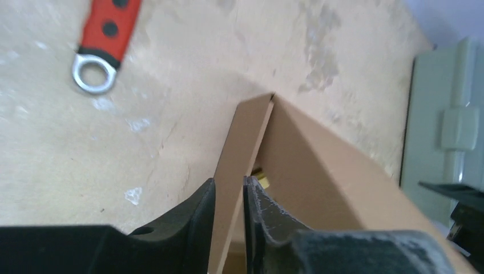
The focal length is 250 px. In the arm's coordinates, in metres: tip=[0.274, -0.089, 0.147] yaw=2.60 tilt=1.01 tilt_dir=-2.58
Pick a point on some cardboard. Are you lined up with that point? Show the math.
Cardboard: at (335, 189)
Going straight down, the gripper lands at: (162, 163)
Error right in the image ≈ 0.090 m
Error up in the image ≈ -0.014 m
Image right, in the arm's axes = (cos(yaw), sin(yaw)) = (cos(2.60), sin(2.60)) = (-0.857, 0.516)
Image up, in the arm's axes = (-sin(yaw), cos(yaw)) = (-0.516, -0.857)
Move = error right × image right + error up × image up = 0.090 × (-0.857, 0.516) + (-0.014) × (-0.516, -0.857) = (-0.070, 0.058) m
Goal = tip + move = (0.274, -0.089) + (-0.070, 0.058) = (0.204, -0.031) m
Length of the move = √((-0.070)² + 0.058²) = 0.091 m
Lined up (within 0.02 m)? 0.091 ≥ 0.02, so no
